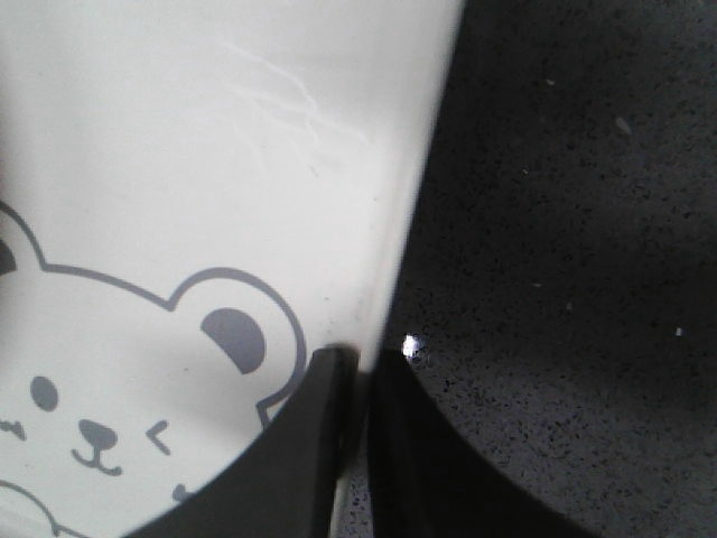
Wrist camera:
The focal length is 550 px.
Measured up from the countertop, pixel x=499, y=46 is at 0.0 inches.
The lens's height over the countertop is 8.6 inches.
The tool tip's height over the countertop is 4.2 inches.
